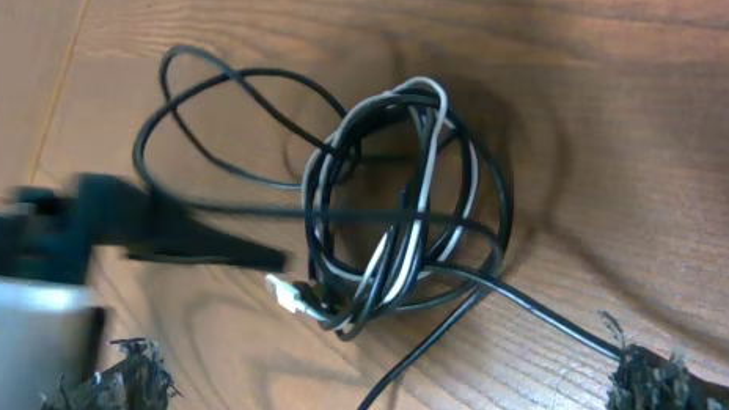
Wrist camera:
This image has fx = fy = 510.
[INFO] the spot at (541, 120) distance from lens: 23.7 cm
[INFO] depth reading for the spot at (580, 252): 21.2 cm
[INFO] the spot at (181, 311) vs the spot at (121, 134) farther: the spot at (121, 134)
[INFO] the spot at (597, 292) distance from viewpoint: 20.3 cm
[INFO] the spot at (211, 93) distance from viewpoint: 47.3 cm
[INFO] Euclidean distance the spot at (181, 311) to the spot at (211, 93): 19.8 cm
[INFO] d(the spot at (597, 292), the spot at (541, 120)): 8.3 cm
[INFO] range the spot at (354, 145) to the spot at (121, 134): 41.9 cm
